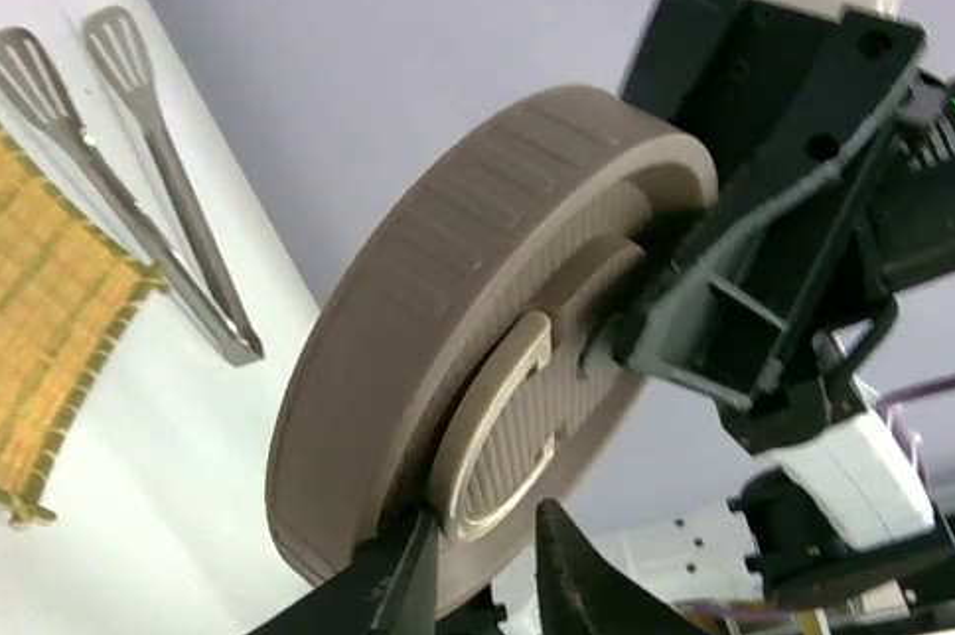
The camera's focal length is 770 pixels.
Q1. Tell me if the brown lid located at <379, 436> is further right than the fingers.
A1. no

